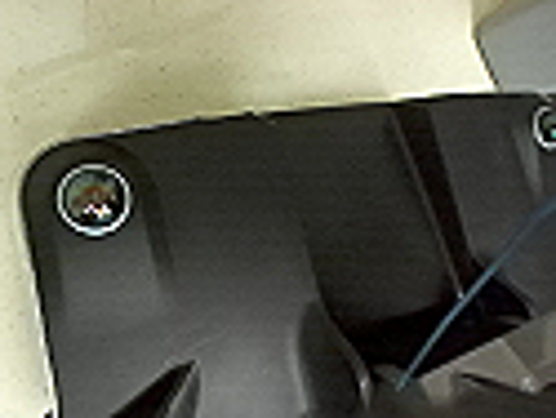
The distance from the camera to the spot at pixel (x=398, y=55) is 81.7 cm.
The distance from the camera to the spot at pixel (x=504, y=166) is 49.6 cm.
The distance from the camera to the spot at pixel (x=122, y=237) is 31.8 cm.
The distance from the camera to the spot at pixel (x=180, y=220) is 33.8 cm.
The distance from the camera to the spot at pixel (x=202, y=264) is 34.0 cm.
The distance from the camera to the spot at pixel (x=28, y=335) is 53.4 cm.
